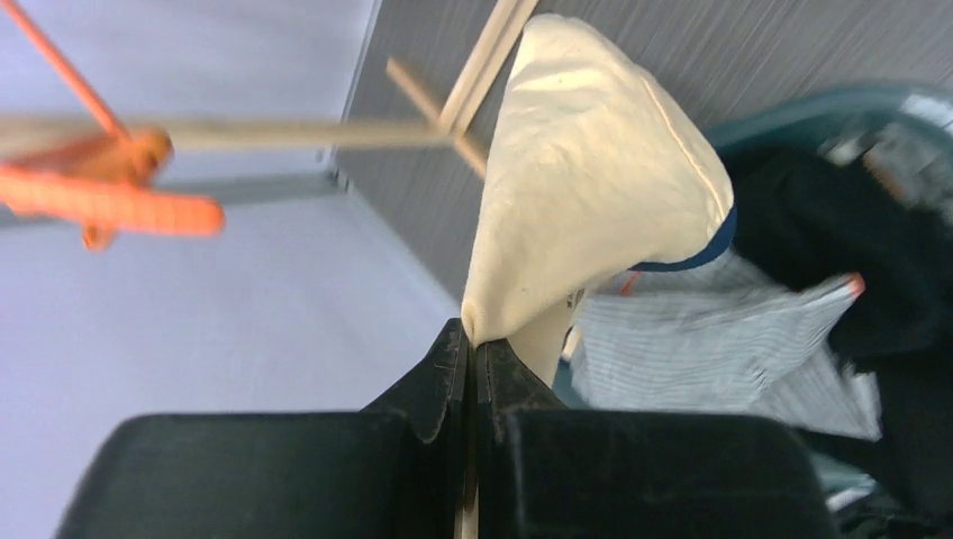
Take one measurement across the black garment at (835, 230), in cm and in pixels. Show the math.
True size: about 14.0 cm
Edge pixels: (760, 153), (938, 337)
Size in the image = sqrt((938 - 760)^2 + (337 - 153)^2) = 256 px
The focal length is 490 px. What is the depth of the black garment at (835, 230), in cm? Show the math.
Depth = focal length * true size / size in the image = 490 * 14.0 / 256 = 26.8 cm
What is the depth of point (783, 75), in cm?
35.9
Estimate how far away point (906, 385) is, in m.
0.269
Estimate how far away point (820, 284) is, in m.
0.269
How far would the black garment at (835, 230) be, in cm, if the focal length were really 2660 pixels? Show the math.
Depth = focal length * true size / size in the image = 2660 * 14.0 / 256 = 145.5 cm
